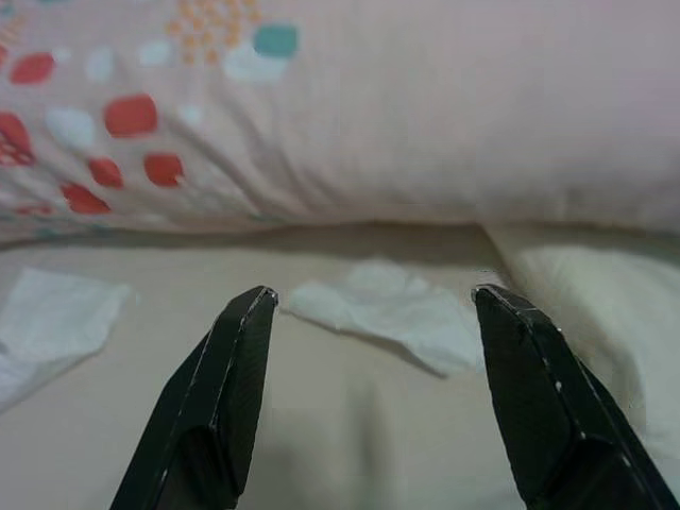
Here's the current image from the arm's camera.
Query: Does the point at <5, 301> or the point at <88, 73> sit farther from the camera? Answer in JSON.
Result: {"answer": "point at <5, 301>"}
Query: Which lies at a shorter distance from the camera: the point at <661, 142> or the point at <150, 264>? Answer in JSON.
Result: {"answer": "point at <661, 142>"}
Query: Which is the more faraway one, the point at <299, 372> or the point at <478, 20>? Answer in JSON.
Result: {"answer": "point at <299, 372>"}
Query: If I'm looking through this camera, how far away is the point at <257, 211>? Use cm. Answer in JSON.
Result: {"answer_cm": 26.1}
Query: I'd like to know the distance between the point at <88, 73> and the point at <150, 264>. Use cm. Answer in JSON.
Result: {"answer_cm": 13.1}
